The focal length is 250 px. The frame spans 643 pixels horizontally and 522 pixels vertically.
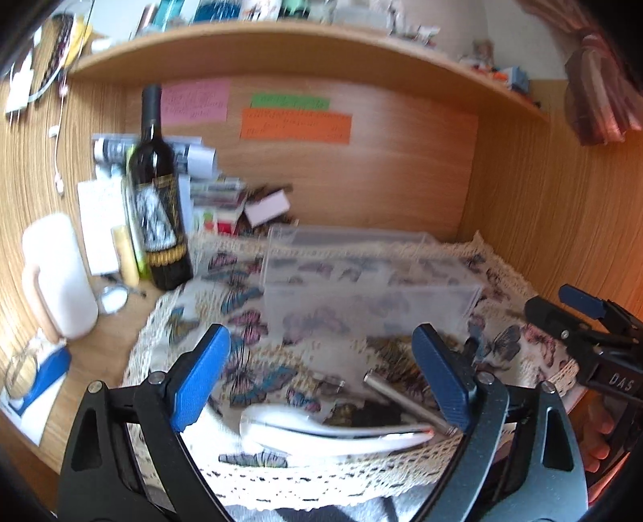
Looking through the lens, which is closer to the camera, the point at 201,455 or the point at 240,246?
the point at 201,455

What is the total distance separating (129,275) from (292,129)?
38.2 centimetres

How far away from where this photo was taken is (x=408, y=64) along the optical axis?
23.1 centimetres

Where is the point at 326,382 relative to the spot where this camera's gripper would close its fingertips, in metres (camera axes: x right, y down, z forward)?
(0.005, 0.082, 0.083)

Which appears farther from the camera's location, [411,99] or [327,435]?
[411,99]

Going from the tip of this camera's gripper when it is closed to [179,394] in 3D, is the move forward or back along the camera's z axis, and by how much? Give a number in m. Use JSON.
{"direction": "back", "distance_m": 0.070}

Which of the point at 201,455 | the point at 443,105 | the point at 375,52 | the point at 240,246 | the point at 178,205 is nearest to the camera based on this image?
the point at 201,455

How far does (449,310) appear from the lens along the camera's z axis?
268 millimetres

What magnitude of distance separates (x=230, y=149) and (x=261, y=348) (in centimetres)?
36.2

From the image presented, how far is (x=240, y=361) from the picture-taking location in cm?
22.2

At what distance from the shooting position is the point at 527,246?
0.347 meters

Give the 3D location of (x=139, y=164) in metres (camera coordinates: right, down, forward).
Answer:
(-0.225, -0.117, 0.226)

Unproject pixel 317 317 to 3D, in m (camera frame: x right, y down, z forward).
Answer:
(-0.005, 0.058, 0.245)

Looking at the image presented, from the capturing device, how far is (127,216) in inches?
11.11

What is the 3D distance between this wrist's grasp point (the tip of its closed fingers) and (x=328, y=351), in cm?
13.2

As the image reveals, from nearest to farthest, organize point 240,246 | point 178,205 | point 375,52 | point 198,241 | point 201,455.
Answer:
1. point 201,455
2. point 375,52
3. point 178,205
4. point 198,241
5. point 240,246

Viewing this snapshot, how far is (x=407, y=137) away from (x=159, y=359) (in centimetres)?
55.5

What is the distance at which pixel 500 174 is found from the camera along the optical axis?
40.2 cm

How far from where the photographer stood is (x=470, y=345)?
0.242 m

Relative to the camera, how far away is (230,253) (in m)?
0.375

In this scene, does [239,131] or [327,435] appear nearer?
[327,435]

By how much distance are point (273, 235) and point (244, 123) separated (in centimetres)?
23.1

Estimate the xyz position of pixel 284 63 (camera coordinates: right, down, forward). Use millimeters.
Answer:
(-57, -297, 283)

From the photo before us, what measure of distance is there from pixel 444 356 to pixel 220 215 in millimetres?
362

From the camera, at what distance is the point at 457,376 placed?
0.222 feet

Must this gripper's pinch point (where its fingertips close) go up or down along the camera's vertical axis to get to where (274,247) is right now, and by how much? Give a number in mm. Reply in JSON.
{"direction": "up", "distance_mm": 53}

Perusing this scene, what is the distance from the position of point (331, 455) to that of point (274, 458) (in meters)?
0.044
